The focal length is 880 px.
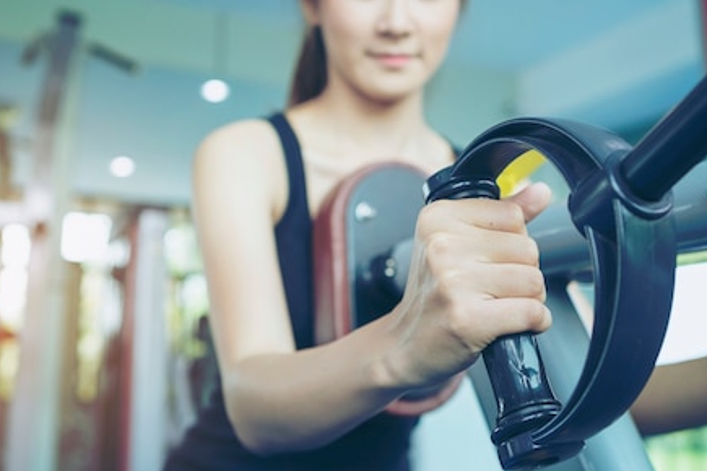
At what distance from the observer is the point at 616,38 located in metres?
3.36

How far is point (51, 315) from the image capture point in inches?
108

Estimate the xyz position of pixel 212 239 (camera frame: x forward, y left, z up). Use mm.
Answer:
(600, 97, -3)

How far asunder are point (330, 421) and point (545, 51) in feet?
9.22

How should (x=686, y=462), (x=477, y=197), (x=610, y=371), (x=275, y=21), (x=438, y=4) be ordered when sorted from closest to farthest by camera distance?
1. (x=610, y=371)
2. (x=477, y=197)
3. (x=438, y=4)
4. (x=275, y=21)
5. (x=686, y=462)

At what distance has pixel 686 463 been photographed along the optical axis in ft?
11.4

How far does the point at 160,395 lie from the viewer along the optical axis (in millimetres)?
2506

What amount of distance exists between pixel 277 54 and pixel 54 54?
64 cm

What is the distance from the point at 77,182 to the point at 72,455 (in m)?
0.86

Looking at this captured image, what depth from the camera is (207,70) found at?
2878 millimetres

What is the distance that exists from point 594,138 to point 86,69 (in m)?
2.83

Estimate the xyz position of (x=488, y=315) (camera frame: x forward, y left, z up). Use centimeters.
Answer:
(30, -5, -3)

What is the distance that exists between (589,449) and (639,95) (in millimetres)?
3191

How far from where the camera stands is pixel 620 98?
3.42 metres

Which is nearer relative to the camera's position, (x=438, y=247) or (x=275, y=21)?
(x=438, y=247)

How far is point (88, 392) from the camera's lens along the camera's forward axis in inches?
108

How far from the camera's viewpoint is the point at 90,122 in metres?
2.84

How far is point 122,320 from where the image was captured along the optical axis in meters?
2.65

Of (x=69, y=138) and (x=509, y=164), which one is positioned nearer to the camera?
(x=509, y=164)

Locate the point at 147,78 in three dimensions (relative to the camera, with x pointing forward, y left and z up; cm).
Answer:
(285, 68, 51)

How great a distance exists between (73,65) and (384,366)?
258cm

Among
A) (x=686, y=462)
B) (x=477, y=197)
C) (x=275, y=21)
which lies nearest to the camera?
(x=477, y=197)

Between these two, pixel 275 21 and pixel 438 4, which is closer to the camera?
pixel 438 4
